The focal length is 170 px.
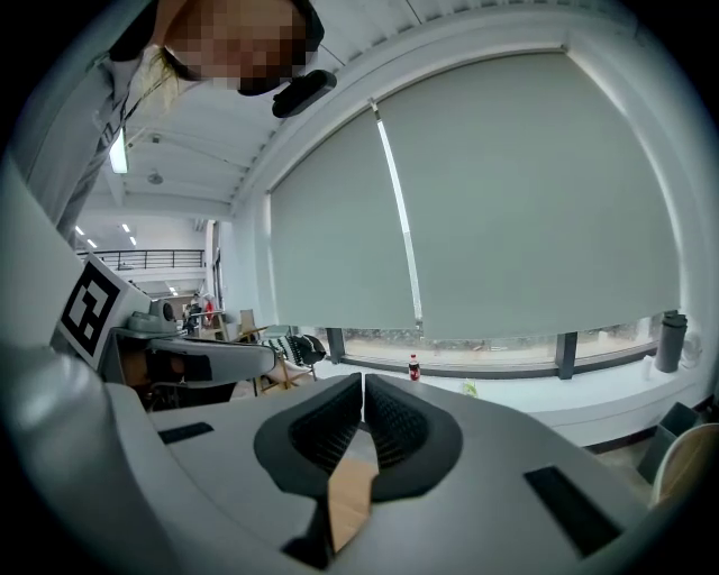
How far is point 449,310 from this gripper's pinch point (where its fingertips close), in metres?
0.993

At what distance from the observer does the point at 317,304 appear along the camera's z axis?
164.9cm

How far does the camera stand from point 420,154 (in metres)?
0.953

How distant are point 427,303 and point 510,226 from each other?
0.660 metres

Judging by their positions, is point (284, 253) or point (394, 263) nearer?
point (394, 263)

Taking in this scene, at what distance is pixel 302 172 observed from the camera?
1.693 meters

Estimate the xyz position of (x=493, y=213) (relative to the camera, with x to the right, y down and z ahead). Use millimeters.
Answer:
(731, -420, 757)

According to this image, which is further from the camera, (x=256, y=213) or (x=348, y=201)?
(x=256, y=213)

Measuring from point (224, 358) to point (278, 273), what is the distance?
2245mm

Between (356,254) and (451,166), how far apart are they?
905mm

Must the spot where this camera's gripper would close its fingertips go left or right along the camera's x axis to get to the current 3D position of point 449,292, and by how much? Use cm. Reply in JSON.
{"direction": "right", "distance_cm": 52.6}

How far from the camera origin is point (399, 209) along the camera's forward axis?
3.562 feet

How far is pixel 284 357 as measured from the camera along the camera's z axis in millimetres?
1177

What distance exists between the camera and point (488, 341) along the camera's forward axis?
0.946 m

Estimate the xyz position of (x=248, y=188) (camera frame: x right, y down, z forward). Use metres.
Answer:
(-1.786, -1.605, 2.157)

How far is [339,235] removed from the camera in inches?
55.65

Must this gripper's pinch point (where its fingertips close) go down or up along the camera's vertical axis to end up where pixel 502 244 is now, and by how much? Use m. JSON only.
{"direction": "up", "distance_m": 0.298}

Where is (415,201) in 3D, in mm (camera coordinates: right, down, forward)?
(349, -579, 1017)

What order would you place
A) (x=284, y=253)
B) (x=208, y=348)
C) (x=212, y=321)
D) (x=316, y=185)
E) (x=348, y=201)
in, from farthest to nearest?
(x=212, y=321)
(x=284, y=253)
(x=316, y=185)
(x=348, y=201)
(x=208, y=348)

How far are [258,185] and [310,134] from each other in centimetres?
119.7

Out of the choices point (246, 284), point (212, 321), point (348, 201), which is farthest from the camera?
point (212, 321)

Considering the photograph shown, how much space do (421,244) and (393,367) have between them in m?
0.962

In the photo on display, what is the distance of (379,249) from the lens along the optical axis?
47.26 inches

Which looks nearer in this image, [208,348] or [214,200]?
[208,348]

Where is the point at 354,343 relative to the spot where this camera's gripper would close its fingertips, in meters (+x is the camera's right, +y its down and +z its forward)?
(-0.066, 0.474, 1.516)

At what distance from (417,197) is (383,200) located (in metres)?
0.253

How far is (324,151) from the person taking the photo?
4.843 feet
